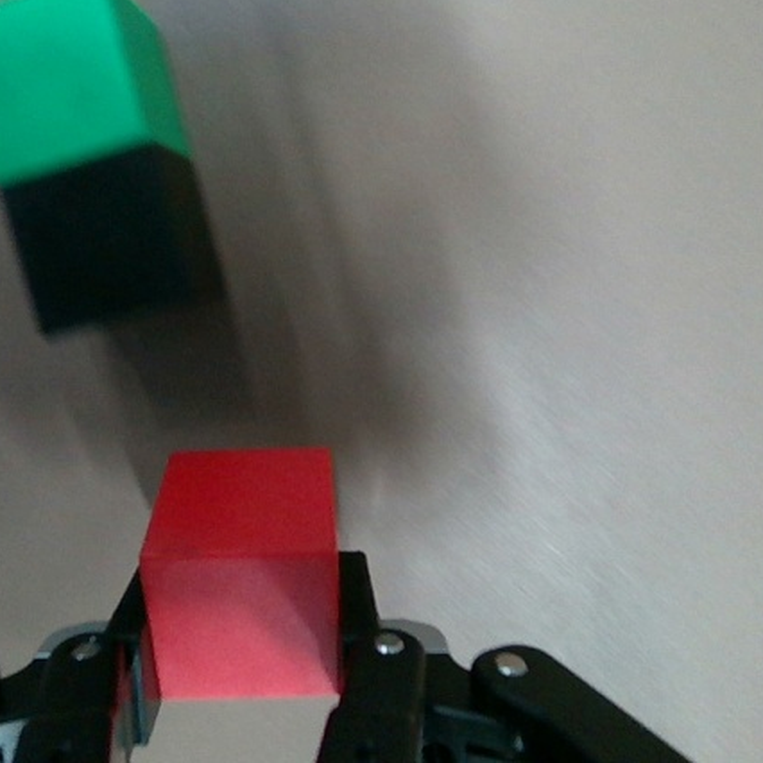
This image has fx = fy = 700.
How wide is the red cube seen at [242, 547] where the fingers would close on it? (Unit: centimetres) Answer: about 3.6 cm
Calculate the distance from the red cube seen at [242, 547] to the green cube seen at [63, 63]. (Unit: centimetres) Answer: about 9.6 cm
